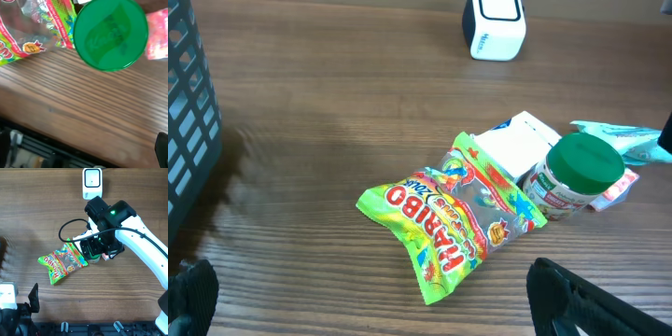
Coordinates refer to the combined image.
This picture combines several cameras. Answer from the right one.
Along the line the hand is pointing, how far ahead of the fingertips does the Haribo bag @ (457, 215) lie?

About 17.7 cm.

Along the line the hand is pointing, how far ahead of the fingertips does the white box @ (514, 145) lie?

About 29.4 cm.

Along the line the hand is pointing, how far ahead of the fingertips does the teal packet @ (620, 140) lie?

About 29.4 cm.

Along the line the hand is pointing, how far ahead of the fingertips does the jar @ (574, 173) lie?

About 19.7 cm.

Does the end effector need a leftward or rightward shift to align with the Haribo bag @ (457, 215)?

Right.

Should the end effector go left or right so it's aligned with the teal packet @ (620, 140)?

Right.

